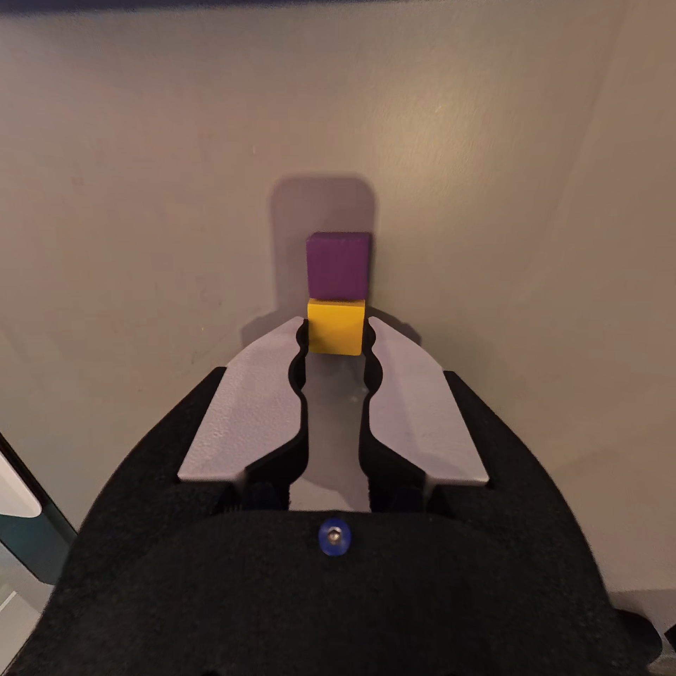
### Verify: the point at (626,2) has smaller depth from the camera than the point at (290,492). (Y/N)
Y

### Find the distance between the point at (36,295) and the camera. Answer in inches.
6.6 inches

### Based on this photo, what's the distance between the yellow cube at (335,329) and the point at (366,336)? Answer in inches.
0.6 inches

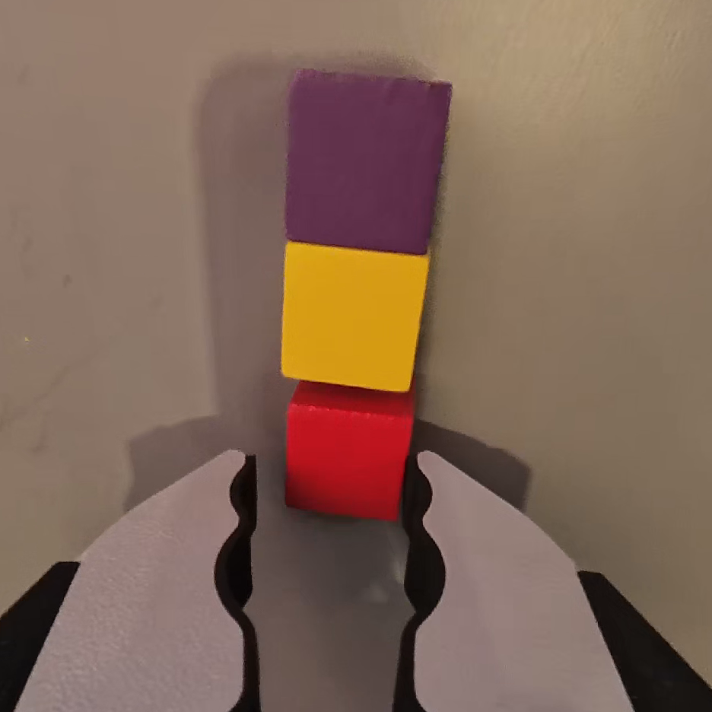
### Verify: the point at (515,625) has smaller depth from the camera than the red cube at (347,452). (Y/N)
Y

### Find the distance between the point at (696,383) and the camera. Answer in inches.
5.5 inches

### Based on this photo, what's the distance between the red cube at (347,452) and the point at (156,328)? Answer in inches.
2.2 inches

